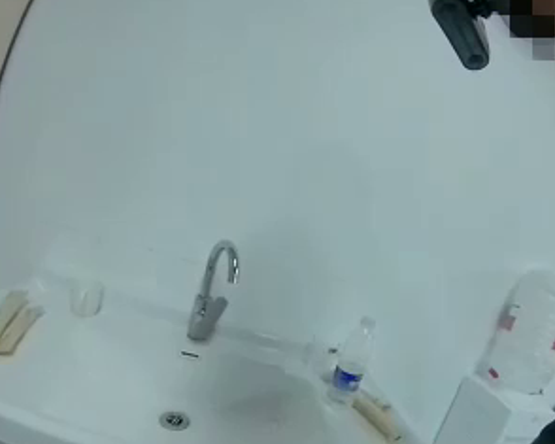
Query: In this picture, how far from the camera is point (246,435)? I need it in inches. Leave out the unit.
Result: 21.4
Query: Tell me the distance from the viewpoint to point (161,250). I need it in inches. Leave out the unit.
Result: 30.4
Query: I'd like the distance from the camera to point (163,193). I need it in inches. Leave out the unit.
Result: 30.5
